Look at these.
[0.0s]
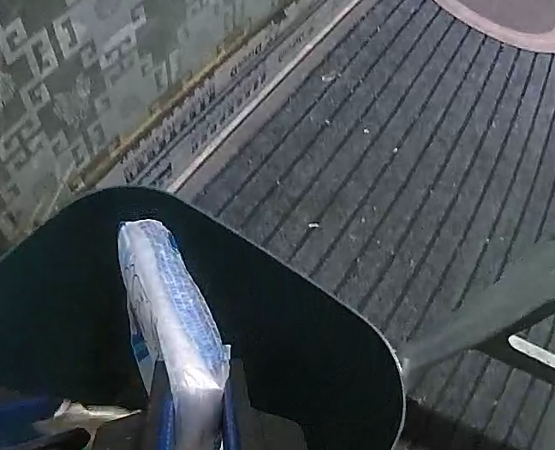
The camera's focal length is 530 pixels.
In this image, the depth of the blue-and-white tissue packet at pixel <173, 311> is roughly 12.3 centimeters.
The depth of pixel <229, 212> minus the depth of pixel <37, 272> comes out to 33.1 centimeters.
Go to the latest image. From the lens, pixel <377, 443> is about 25.0 centimeters away.
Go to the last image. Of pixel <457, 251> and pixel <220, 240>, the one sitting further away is pixel <457, 251>.
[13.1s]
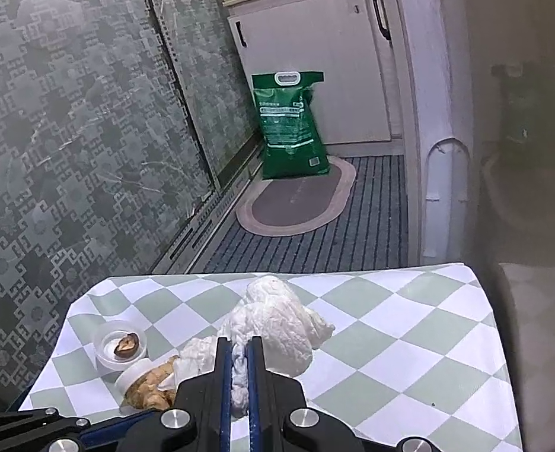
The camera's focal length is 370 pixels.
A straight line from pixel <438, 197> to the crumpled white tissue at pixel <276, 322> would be 46.7 centimeters long.
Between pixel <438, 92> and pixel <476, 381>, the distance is 39.9 centimeters.
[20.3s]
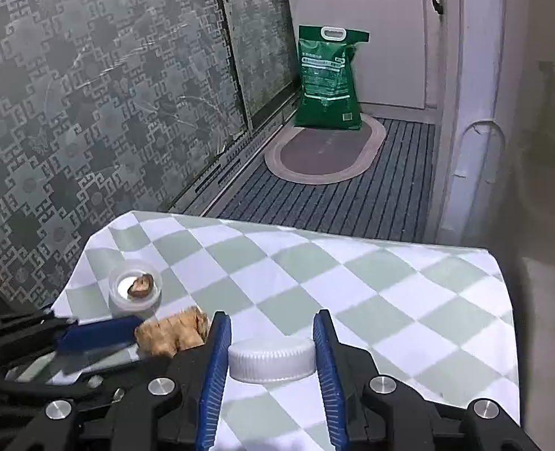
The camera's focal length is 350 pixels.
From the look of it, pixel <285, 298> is 21.3 centimeters from the camera.
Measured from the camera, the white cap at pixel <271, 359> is 10.0 centimeters away.
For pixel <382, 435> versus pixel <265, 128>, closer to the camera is pixel <382, 435>.
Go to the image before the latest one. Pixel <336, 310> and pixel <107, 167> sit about 68.3 centimeters from each other.
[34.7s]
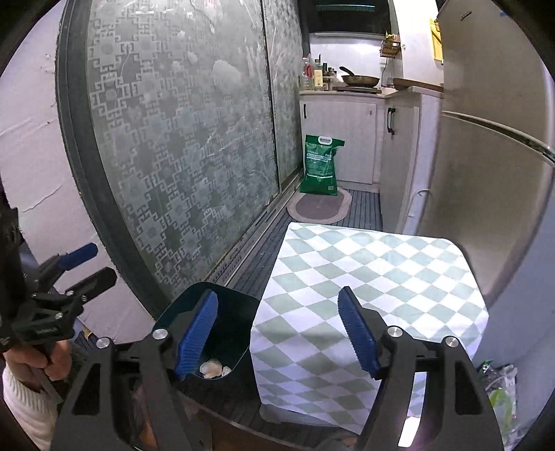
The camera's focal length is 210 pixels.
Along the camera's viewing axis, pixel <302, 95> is 123.9 centimeters out.
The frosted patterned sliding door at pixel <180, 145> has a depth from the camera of 50.5 centimeters.
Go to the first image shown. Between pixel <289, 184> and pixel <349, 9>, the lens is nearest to pixel <289, 184>.
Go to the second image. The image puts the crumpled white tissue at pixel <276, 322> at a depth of 12.6 centimeters.
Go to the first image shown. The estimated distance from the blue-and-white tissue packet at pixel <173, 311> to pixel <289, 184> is 53.1 centimeters.
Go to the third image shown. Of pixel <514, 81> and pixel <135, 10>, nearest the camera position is pixel <514, 81>.
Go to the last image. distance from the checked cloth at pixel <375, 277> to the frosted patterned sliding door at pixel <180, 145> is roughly 55.3 centimeters
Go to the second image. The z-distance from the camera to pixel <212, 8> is 123.3 centimeters.
